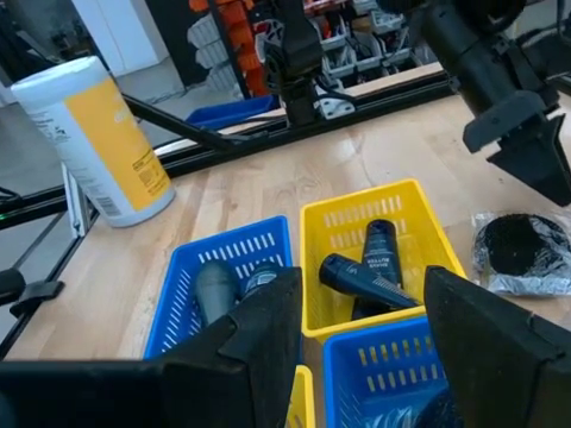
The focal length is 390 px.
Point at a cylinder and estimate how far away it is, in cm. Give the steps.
Pixel: (68, 96)
Edge pixels: (63, 163), (133, 117)
Span in the image = sqrt((133 - 63)^2 + (163 - 117)^2) = 84 px
True span: about 10.4 cm
Distance from the camera = focal length * true span / span in the image = 390 * 10.4 / 84 = 48.3 cm
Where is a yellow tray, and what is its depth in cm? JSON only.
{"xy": [336, 218], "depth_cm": 36.9}
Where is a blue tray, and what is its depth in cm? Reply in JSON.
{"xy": [253, 244], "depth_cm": 37.0}
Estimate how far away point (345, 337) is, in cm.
23.6
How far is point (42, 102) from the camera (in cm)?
44.3
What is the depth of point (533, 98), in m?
0.26
